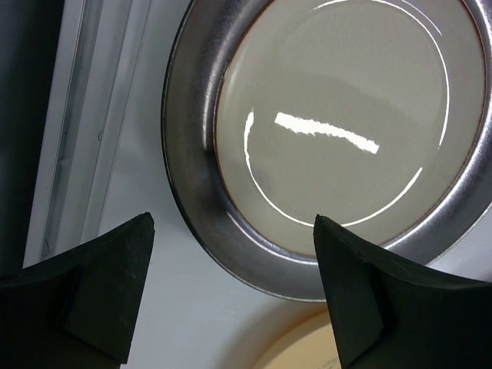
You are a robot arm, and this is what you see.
If the gripper moves 10 cm in the direction it points, is it still short of the silver plate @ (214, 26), or not? (Y/N)
=> N
Determine whether the gripper is lined up with the silver plate to a tolerance of 3 cm. (Y/N)
=> N
